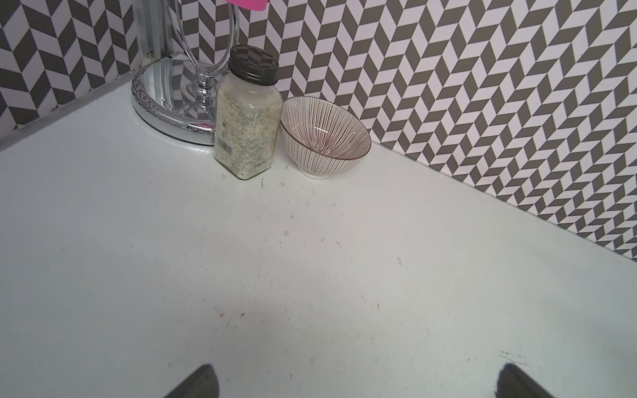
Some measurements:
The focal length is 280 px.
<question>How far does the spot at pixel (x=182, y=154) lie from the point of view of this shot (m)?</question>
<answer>~0.331 metres</answer>
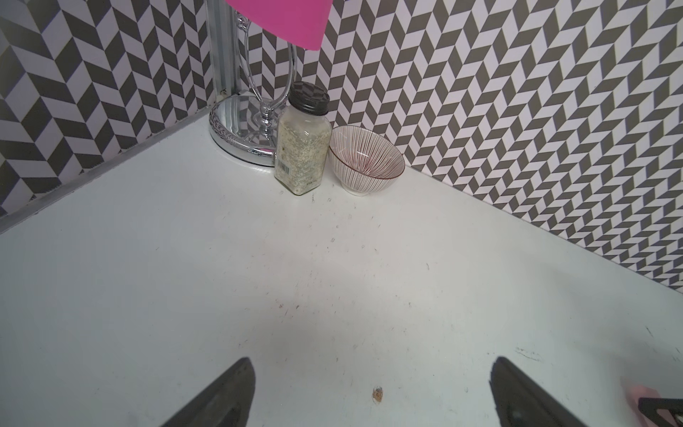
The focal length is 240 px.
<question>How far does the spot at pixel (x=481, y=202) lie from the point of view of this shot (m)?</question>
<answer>~0.489 metres</answer>
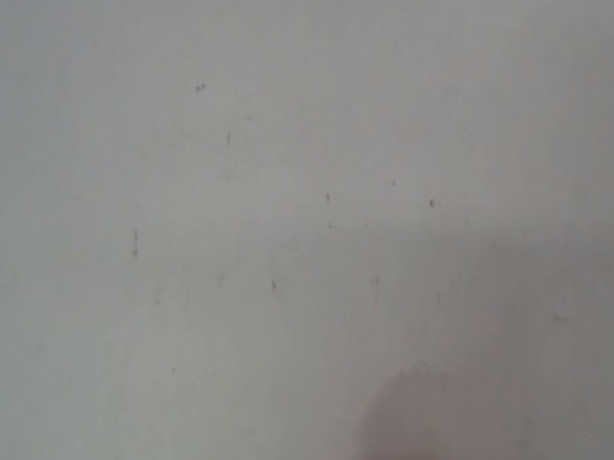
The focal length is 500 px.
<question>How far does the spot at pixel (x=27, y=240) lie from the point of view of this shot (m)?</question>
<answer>~0.133 metres</answer>
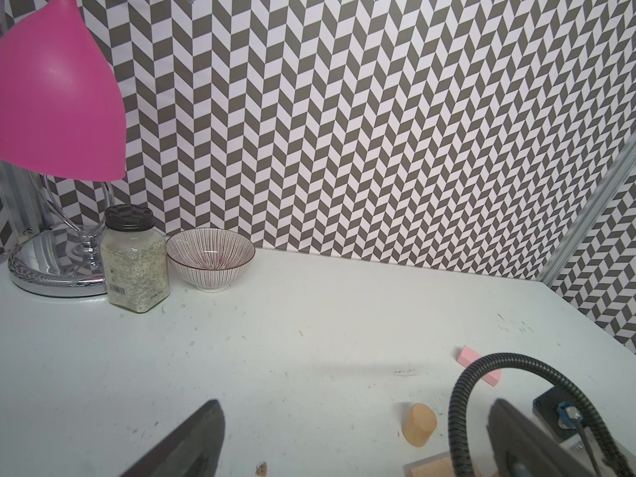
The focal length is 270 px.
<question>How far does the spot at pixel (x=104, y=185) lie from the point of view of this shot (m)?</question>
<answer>~0.357 metres</answer>
